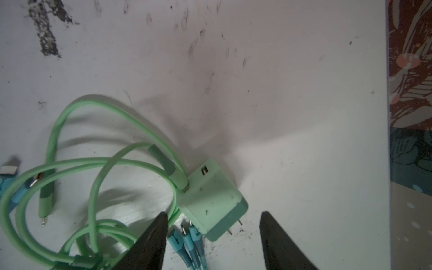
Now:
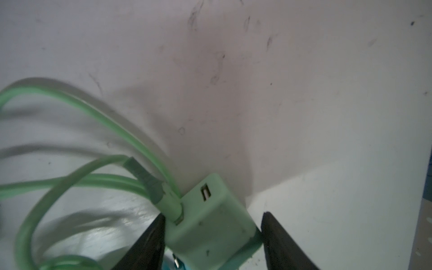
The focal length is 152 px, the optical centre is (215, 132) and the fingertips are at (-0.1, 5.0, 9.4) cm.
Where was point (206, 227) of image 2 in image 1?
[205, 192]
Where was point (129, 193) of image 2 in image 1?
[150, 173]
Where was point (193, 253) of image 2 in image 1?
[196, 212]
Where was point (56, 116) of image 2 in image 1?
[102, 119]
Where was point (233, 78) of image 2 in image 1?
[220, 88]
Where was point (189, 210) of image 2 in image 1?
[193, 183]
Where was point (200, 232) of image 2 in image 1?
[201, 196]
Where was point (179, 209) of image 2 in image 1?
[186, 182]
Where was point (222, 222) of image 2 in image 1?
[216, 188]
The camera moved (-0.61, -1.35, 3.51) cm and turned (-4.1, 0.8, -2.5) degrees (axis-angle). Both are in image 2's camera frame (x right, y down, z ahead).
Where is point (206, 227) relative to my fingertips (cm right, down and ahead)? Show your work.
Same point in image 1: (205, 192)
Lens distortion: small
Without the rotation = (205, 192) rotated by (4.1, -0.8, 2.5) degrees = (201, 179)
Shift in y = 179 − 227 = -48 px
Pixels from centre = 179 − 132 = 47 px
Depth = (focal length × move down − pixels from centre × move ahead) ÷ shift = (152 × (-1.35) − 47 × 3.51) ÷ (-48) = (-205.2 − 164.97) ÷ (-48) = -370.17 ÷ (-48) = 7.7 cm
Right of the camera ≈ -0.4 cm
Down from the camera ≈ 4.5 cm
Offset = (right, down, depth) − fingertips = (-0.4, 4.5, 7.7) − (-0.1, 5.0, 9.4) = (-0.3, -0.5, -1.7) cm
Between the fingers? maybe
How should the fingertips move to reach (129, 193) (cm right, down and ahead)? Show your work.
Same point in image 1: (150, 173)
Lens distortion: small
Without the rotation = (150, 173) rotated by (4.1, -0.8, 2.5) degrees = (147, 159)
Shift in y = 159 − 193 = -34 px
Pixels from centre = 159 − 132 = 27 px
Depth = (focal length × move down − pixels from centre × move ahead) ÷ shift = (152 × (-1.35) − 27 × 3.51) ÷ (-34) = (-205.2 − 94.77) ÷ (-34) = -299.97 ÷ (-34) = 8.8 cm
Right of the camera ≈ -5.0 cm
Down from the camera ≈ 3.3 cm
Offset = (right, down, depth) − fingertips = (-5.0, 3.3, 8.8) − (-0.1, 5.0, 9.4) = (-4.9, -1.7, -0.6) cm
Between the fingers? maybe
